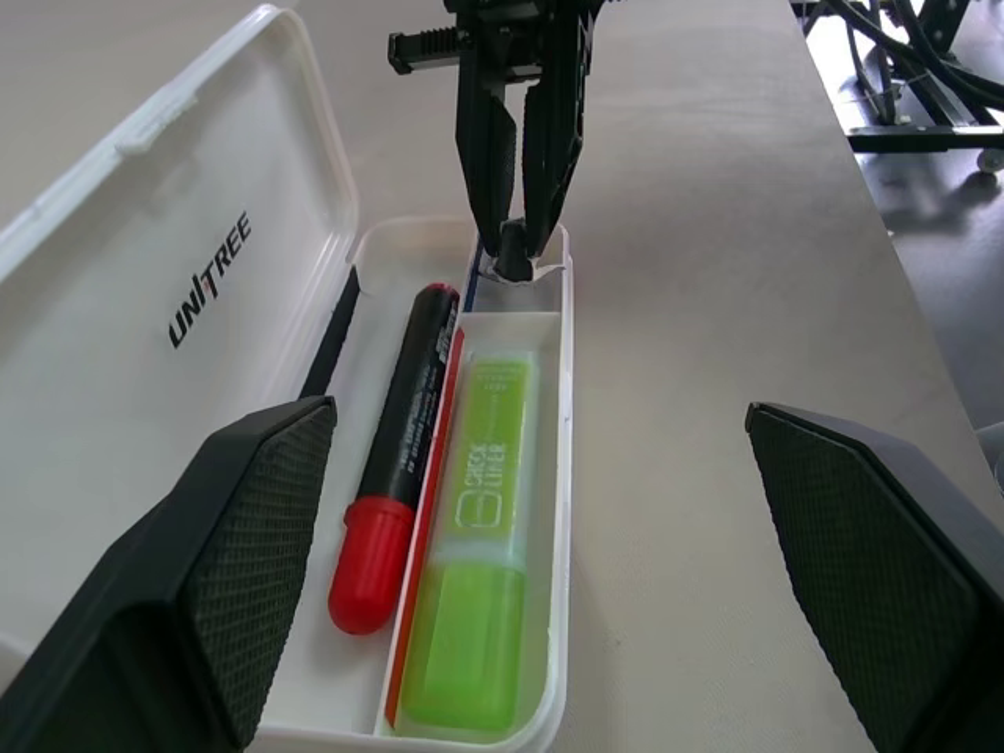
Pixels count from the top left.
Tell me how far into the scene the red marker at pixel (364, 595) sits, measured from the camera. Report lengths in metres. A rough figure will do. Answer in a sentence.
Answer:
The distance between the lens and the red marker at pixel (364, 595) is 0.14 m.
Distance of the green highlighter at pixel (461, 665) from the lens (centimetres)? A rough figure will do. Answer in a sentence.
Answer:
The depth of the green highlighter at pixel (461, 665) is 13 cm.
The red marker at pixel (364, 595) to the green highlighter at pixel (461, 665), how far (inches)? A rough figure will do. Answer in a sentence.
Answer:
As the crow flies, the red marker at pixel (364, 595) to the green highlighter at pixel (461, 665) is 1 in.
